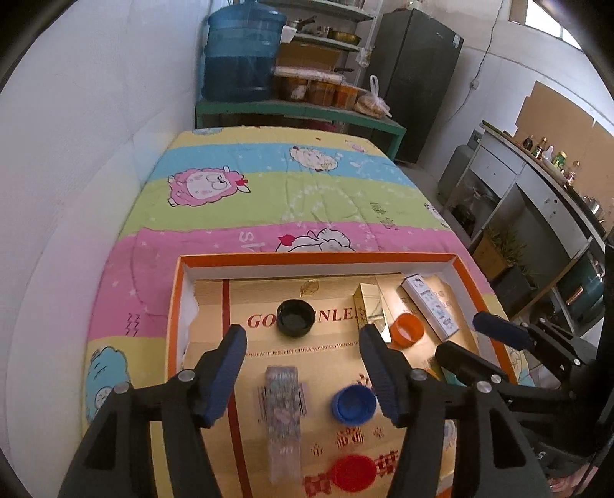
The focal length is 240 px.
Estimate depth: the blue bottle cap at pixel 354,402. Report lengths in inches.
5.6in
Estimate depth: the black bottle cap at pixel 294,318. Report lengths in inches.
7.4in
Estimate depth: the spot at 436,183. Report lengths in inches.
71.0in
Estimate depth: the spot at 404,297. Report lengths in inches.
8.9in
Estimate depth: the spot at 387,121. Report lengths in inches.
31.4in
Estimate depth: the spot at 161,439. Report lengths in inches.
4.3in
